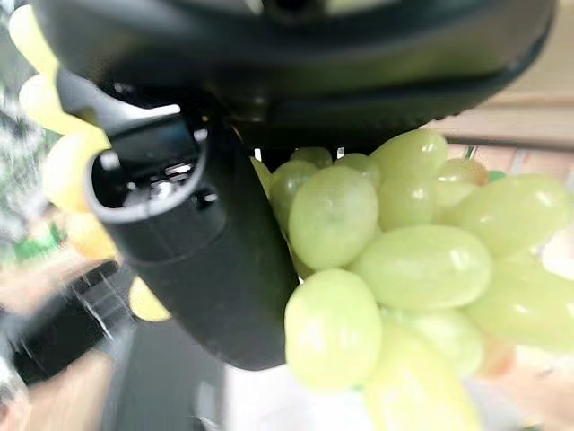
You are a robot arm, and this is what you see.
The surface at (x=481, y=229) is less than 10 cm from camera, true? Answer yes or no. Yes.
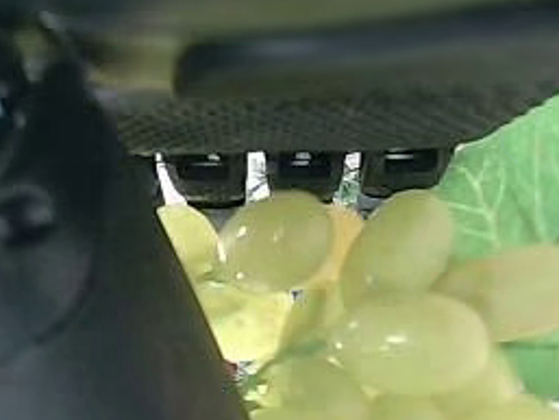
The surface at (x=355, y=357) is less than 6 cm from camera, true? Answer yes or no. No.
